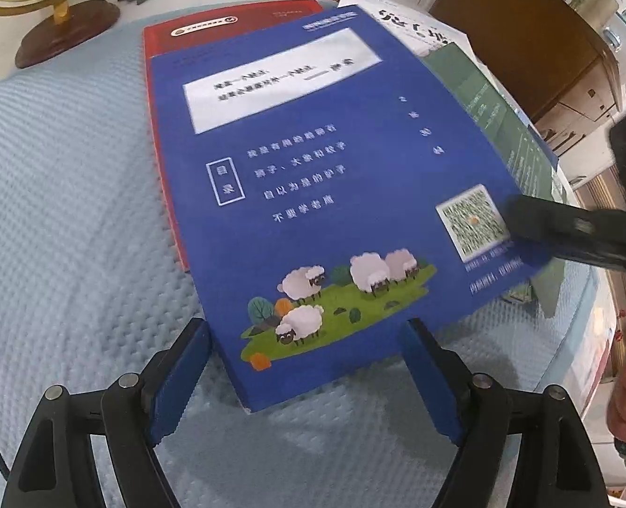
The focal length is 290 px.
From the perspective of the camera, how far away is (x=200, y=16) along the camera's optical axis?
175 millimetres

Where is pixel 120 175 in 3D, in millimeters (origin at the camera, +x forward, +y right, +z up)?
(128, -105, 42)

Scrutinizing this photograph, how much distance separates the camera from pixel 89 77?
5.53 inches

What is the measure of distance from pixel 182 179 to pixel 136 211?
0.030 m

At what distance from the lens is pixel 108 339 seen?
0.103 metres

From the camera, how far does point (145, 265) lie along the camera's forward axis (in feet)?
0.392

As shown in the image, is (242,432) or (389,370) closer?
(242,432)

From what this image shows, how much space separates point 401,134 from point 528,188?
0.143m

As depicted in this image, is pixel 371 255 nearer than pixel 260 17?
Yes

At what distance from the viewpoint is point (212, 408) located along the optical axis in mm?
109

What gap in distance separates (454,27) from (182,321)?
2.453ft

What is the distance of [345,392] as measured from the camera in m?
0.127

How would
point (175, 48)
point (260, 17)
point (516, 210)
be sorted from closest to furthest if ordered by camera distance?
point (516, 210) → point (175, 48) → point (260, 17)

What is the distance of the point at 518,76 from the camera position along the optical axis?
0.381 meters

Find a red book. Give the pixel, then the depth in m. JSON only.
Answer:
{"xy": [161, 39], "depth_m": 0.161}

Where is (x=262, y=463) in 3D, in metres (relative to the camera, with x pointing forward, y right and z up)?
(0.105, -0.022, -0.096)

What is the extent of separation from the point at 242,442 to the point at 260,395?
0.084 ft

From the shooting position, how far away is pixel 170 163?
133 mm

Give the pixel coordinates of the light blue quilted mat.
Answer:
(49, 222)
